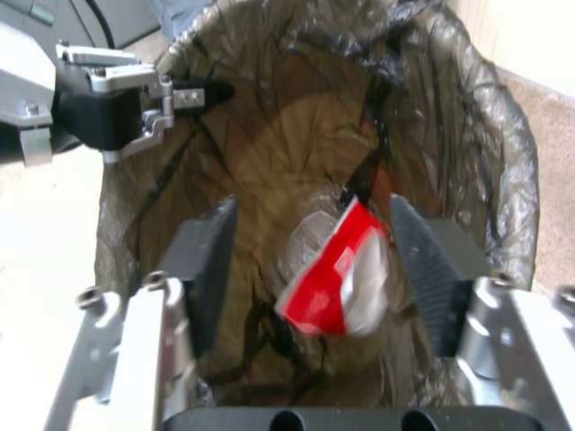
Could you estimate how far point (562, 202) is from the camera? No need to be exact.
approx. 22in

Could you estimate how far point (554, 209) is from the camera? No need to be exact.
approx. 22in

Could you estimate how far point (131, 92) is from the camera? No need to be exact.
approx. 7in

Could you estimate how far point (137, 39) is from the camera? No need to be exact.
approx. 67in

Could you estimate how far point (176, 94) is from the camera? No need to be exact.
approx. 8in

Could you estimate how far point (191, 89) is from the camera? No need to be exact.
approx. 9in

